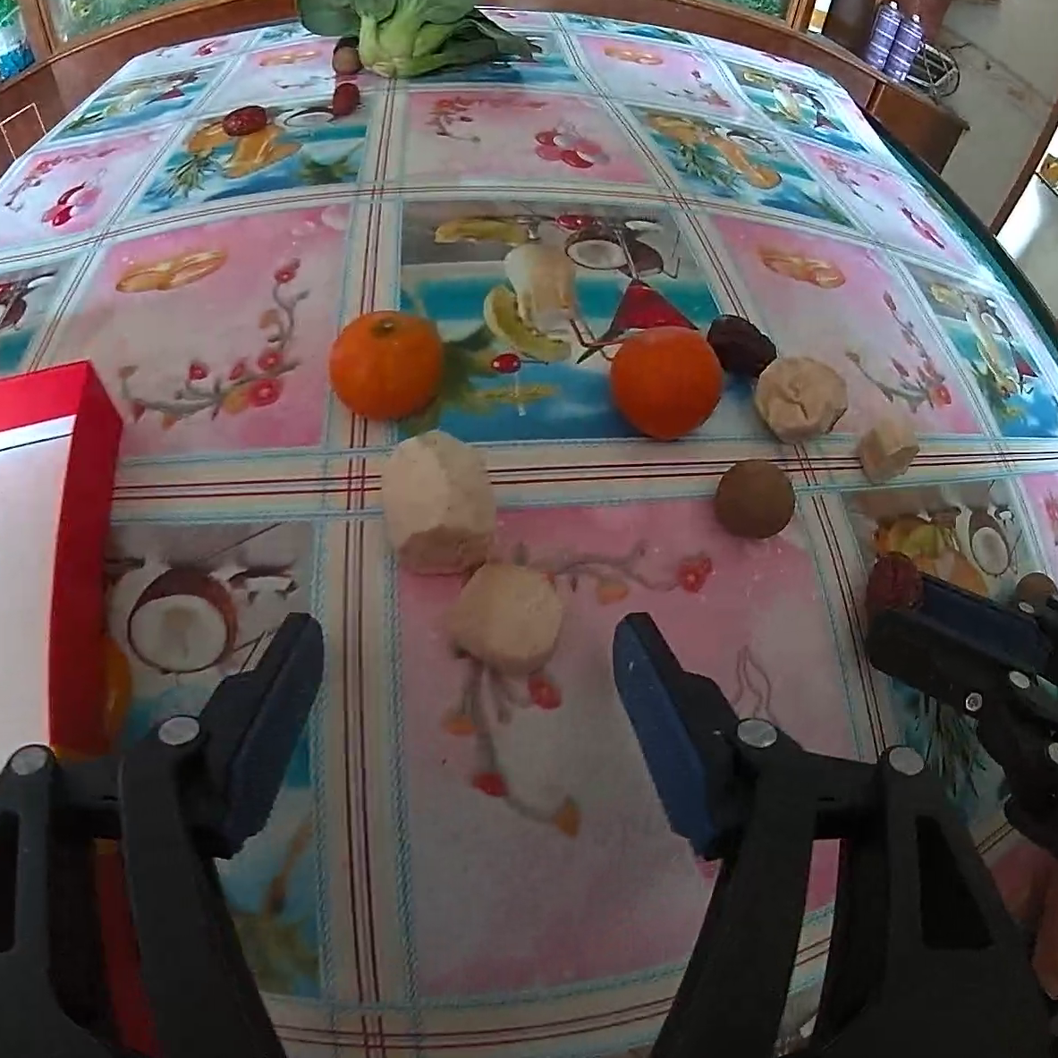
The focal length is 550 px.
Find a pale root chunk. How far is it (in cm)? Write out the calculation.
Location: (504, 615)
Edges: (460, 592), (557, 640)
Size in the image = sqrt((557 - 460)**2 + (640 - 592)**2) = 108 px
Real size ~ 2.5 cm
Depth = focal length * real size / size in the image = 550 * 2.5 / 108 = 12.7 cm
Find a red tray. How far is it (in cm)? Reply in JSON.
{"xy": [88, 468], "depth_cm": 12.7}
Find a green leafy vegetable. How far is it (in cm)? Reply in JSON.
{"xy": [401, 12], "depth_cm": 25.7}
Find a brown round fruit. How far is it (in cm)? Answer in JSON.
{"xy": [754, 499], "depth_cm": 13.3}
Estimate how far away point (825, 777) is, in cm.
6.3
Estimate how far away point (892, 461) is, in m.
0.145
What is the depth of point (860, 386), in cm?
17.7
